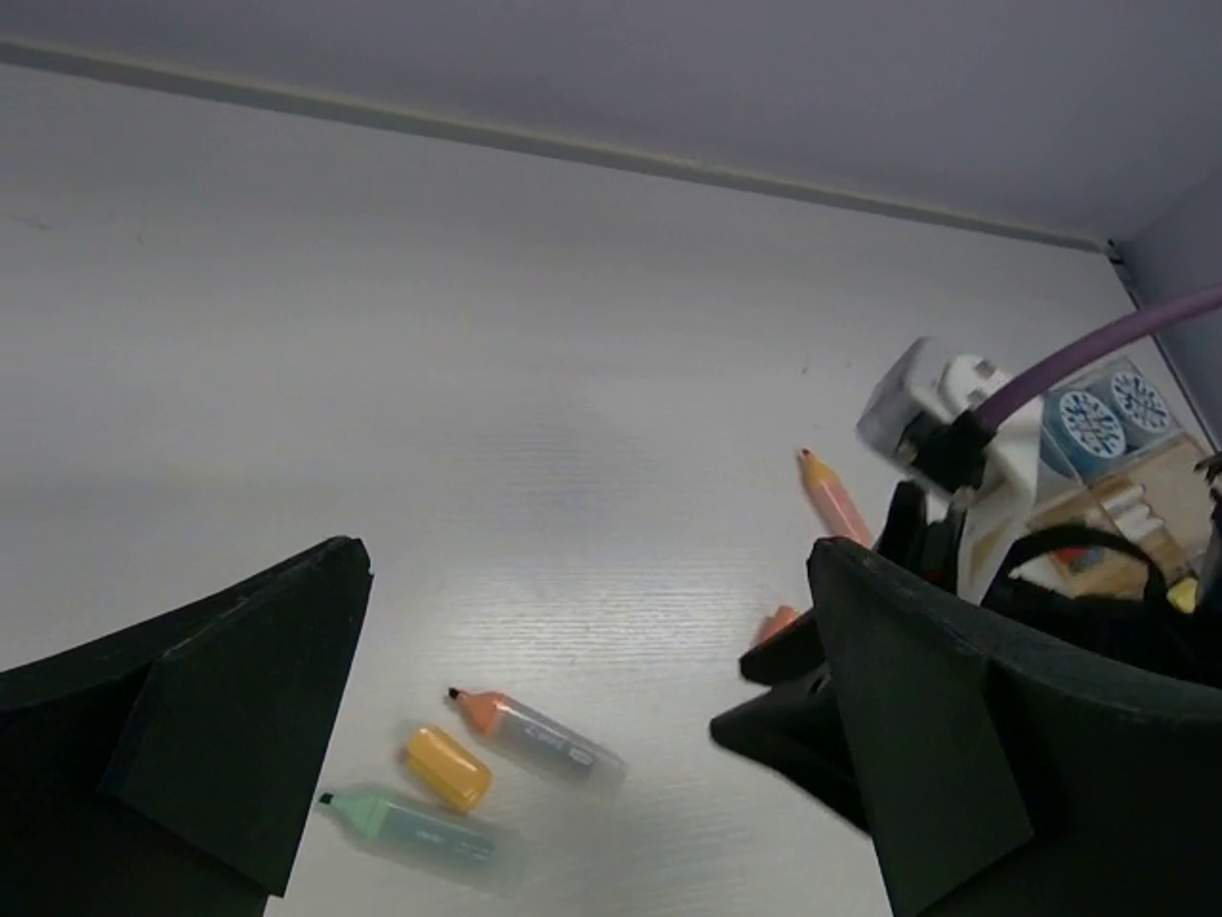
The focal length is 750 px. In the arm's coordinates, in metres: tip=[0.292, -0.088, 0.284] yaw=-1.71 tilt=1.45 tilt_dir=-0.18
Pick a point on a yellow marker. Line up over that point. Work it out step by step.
Yellow marker: at (451, 772)
Spot straight below the gripper: (436, 769)
Gap right in the image ≈ 0.007 m
Gap up in the image ≈ -0.001 m
Image right, in the arm's axes = (cos(yaw), sin(yaw)) = (cos(-1.71), sin(-1.71)) = (-0.139, -0.990)
Image up, in the arm's axes = (-sin(yaw), cos(yaw)) = (0.990, -0.139)
Move = gap right × image right + gap up × image up = 0.007 × (-0.139, -0.990) + (-0.001) × (0.990, -0.139) = (-0.002, -0.007) m
Target = tip + move = (0.292, -0.088) + (-0.002, -0.007) = (0.290, -0.095) m
Distance to move = √((-0.002)² + (-0.007)²) = 0.007 m
Lined up before the move (within 0.02 m)? 0.007 < 0.02, so yes
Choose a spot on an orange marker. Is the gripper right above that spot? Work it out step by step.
Orange marker: at (545, 746)
Spot straight below the gripper: (436, 769)
Gap right in the image ≈ 0.053 m
Gap up in the image ≈ 0.015 m
Image right, in the arm's axes = (cos(yaw), sin(yaw)) = (cos(-1.71), sin(-1.71)) = (-0.139, -0.990)
Image up, in the arm's axes = (-sin(yaw), cos(yaw)) = (0.990, -0.139)
Move = gap right × image right + gap up × image up = 0.053 × (-0.139, -0.990) + 0.015 × (0.990, -0.139) = (0.007, -0.055) m
Target = tip + move = (0.292, -0.088) + (0.007, -0.055) = (0.299, -0.143) m
Distance to move = √(0.007² + (-0.055)²) = 0.055 m
Lined up (within 0.02 m)? 0.055 ≥ 0.02, so no
